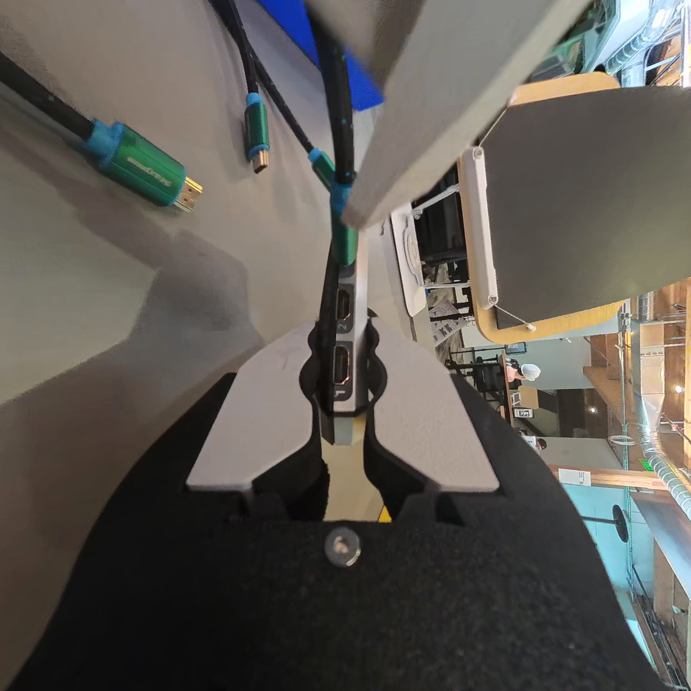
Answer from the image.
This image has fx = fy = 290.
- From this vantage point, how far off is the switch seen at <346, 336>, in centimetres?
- 11.2 cm
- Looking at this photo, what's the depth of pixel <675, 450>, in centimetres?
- 447.8 cm
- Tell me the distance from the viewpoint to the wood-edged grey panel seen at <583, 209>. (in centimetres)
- 41.1 cm
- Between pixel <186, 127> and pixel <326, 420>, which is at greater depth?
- Pixel <186, 127>
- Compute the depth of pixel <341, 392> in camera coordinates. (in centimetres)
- 10.2 cm
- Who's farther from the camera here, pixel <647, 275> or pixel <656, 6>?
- Pixel <656, 6>
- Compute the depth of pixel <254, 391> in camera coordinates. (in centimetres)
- 8.7 cm
